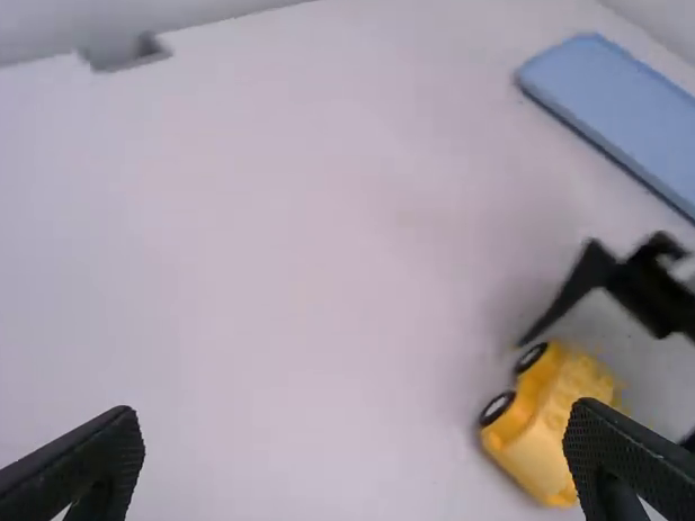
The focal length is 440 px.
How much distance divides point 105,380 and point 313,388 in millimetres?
107

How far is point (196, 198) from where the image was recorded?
0.296 metres

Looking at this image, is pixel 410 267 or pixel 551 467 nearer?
pixel 551 467

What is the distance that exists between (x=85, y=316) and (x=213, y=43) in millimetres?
279

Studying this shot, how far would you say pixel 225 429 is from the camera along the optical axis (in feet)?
0.727

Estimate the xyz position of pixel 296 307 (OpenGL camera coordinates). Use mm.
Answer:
(-31, -29, -271)

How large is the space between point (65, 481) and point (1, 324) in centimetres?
19.6

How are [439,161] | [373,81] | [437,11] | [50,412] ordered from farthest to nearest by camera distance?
[437,11] → [373,81] → [439,161] → [50,412]

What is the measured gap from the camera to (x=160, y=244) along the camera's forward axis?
0.883 ft

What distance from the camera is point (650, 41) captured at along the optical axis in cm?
74.7

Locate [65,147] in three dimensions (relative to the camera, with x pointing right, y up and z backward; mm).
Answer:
(-185, 74, -289)

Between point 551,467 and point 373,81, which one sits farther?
point 373,81

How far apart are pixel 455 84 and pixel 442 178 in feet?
0.509

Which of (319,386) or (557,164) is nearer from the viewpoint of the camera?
(319,386)

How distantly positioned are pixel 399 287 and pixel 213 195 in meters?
0.142

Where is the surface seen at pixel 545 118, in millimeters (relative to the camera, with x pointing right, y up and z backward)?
(224, 160, -493)

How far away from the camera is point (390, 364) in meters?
0.268

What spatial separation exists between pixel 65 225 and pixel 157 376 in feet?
0.360

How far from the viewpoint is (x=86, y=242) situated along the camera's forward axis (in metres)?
0.256

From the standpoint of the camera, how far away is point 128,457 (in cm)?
8.9

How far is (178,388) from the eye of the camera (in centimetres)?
22.6

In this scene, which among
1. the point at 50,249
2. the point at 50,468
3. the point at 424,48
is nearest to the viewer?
the point at 50,468

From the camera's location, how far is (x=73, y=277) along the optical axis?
0.796 feet
